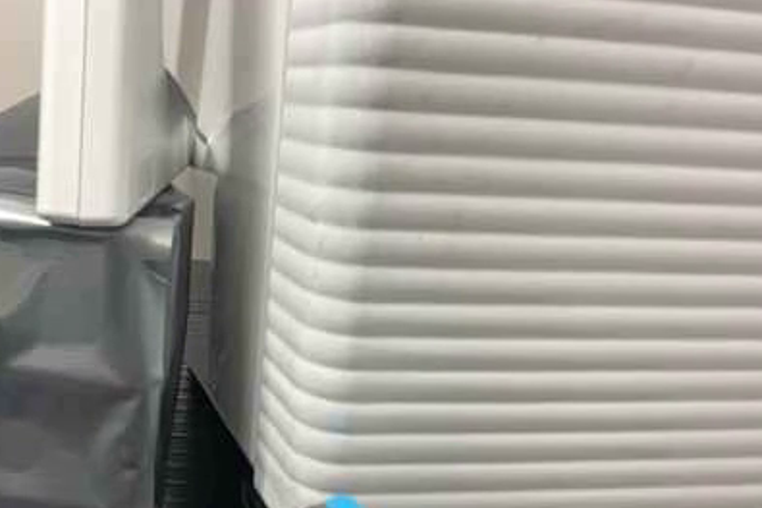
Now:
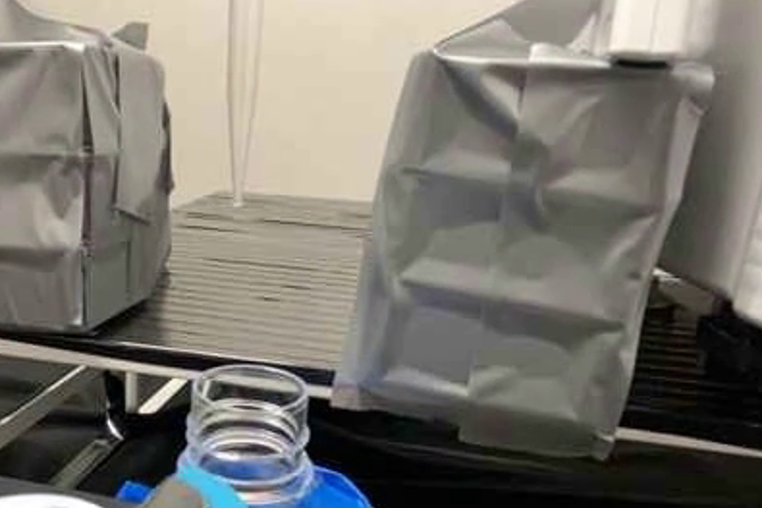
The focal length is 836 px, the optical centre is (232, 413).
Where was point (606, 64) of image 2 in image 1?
[46, 223]
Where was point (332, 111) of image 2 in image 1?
out of view
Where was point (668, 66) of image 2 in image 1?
[118, 227]
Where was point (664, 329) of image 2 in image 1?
hidden
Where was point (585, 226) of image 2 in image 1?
[64, 410]
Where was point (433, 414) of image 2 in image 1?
out of view
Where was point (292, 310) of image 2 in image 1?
out of view
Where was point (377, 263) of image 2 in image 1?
out of view
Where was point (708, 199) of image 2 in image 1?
[236, 347]
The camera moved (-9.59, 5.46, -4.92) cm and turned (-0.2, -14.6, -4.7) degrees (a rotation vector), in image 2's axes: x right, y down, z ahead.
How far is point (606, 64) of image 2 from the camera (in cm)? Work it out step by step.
Match in image 1: (46, 223)
Lens distortion: small
Corrected for the turn = (46, 223) rotated by (0.2, 14.6, 4.7) degrees = (278, 218)
Parallax in x = 278 - 606 = -328 px
Pixels from centre = 278 - 232 = 46 px
Depth = (focal length * move right - pixels from centre * move ahead) / parallax = (836 * (-9.59) - 46 * (-4.92)) / (-328) = (-8017.24 - (-226.32)) / (-328) = -7790.92 / (-328) = 23.8 cm
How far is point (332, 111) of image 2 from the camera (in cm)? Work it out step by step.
Match in image 1: out of view, so can't triangulate
Estimated depth ≈ 89.0 cm
